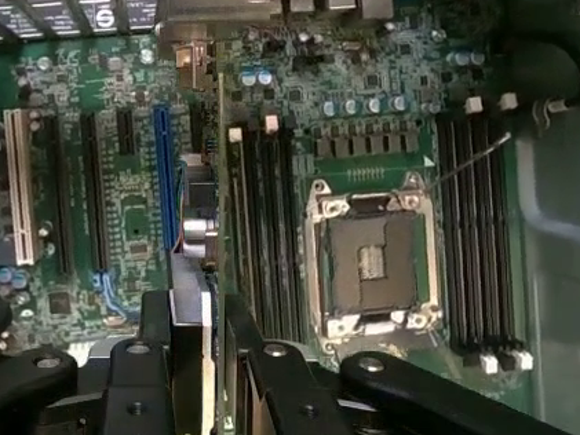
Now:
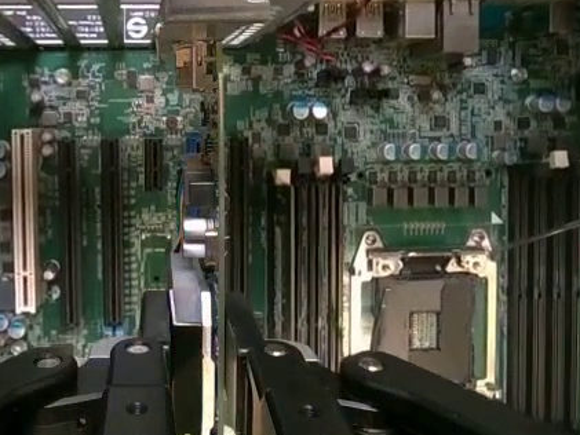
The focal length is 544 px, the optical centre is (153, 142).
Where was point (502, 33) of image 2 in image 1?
[421, 1]
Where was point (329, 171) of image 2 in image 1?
[275, 127]
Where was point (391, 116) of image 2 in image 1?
[330, 78]
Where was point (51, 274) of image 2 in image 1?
[45, 232]
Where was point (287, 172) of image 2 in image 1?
[238, 130]
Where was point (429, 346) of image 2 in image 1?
[377, 276]
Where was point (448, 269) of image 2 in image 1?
[389, 207]
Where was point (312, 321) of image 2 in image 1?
[272, 259]
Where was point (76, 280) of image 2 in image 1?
[67, 236]
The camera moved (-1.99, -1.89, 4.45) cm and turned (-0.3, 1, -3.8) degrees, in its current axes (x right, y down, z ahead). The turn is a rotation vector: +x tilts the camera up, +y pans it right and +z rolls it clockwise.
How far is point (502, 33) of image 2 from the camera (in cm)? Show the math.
In image 1: (421, 1)
Lens distortion: small
Corrected for the turn = (421, 1) rotated by (0.3, -1, 3.8) degrees = (418, 17)
Parallax in x = 418 - 502 = -84 px
Pixels from centre = 418 - 153 = 265 px
Depth = (focal length * move right - pixels from centre * move ahead) / parallax = (544 * (-1.99) - 265 * 4.45) / (-84) = (-1082.56 - 1179.25) / (-84) = -2261.81 / (-84) = 26.9 cm
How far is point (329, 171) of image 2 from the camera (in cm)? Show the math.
In image 1: (275, 127)
Lens distortion: small
Corrected for the turn = (275, 127) rotated by (0.3, -1, 3.8) degrees = (266, 132)
Parallax in x = 266 - 329 = -63 px
Pixels from centre = 266 - 153 = 113 px
Depth = (focal length * move right - pixels from centre * move ahead) / parallax = (544 * (-1.99) - 113 * 4.45) / (-63) = (-1082.56 - 502.85) / (-63) = -1585.41 / (-63) = 25.2 cm
